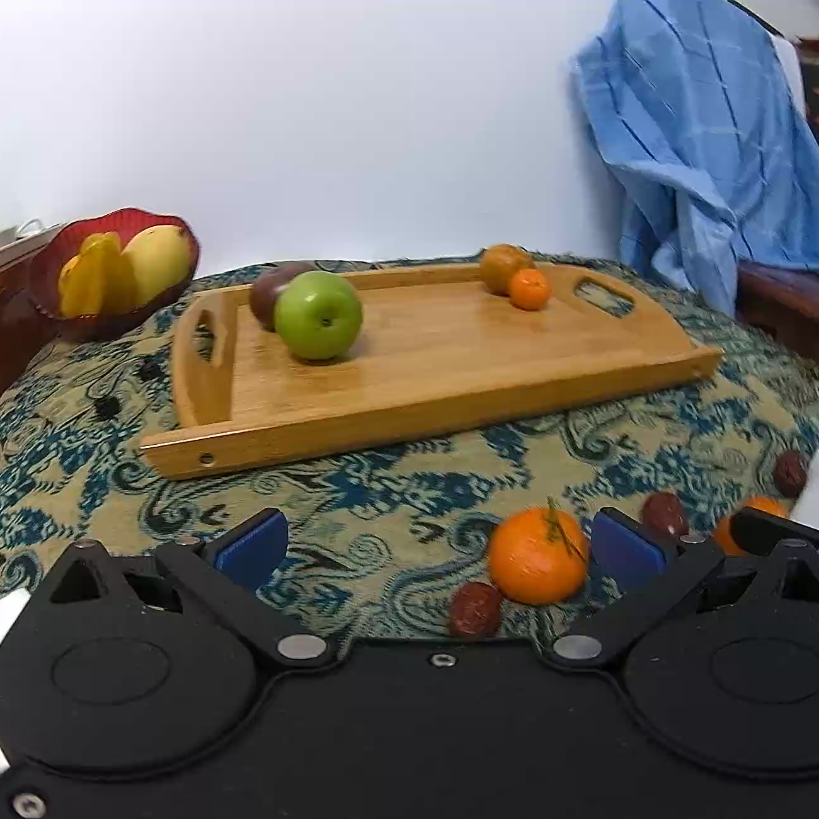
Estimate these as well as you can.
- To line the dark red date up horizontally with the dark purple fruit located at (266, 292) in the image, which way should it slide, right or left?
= left
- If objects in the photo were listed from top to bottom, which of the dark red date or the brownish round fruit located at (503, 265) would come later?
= the dark red date
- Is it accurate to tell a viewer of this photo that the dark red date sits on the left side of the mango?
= no
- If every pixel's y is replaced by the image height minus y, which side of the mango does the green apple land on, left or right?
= right
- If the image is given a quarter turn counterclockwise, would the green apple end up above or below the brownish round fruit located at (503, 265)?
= below
